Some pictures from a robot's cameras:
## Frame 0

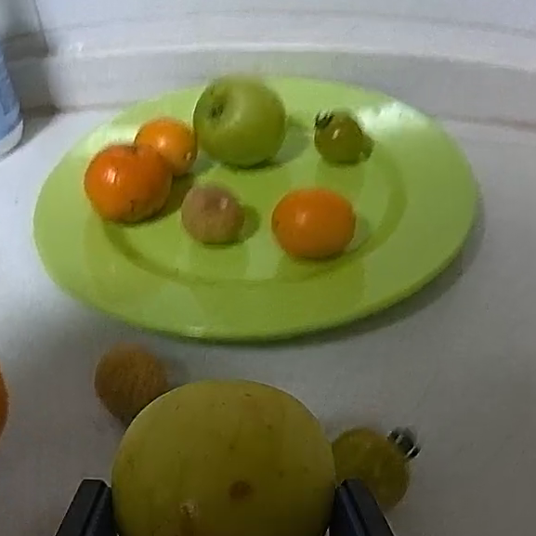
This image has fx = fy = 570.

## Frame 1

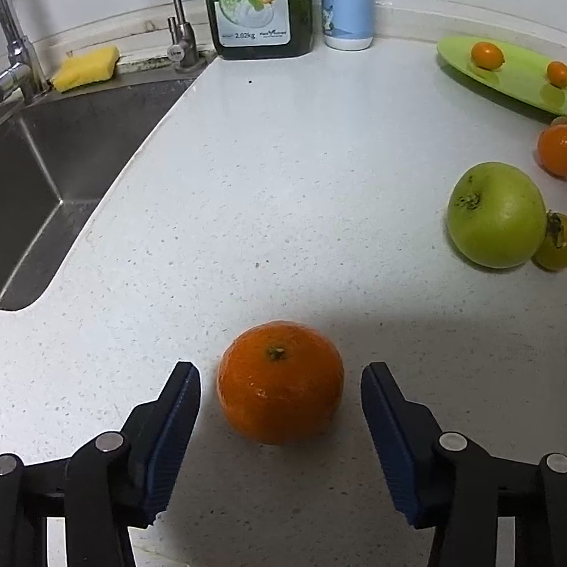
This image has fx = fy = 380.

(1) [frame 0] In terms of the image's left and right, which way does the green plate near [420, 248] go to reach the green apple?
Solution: Left.
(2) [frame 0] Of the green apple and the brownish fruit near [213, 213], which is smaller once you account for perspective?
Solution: The brownish fruit.
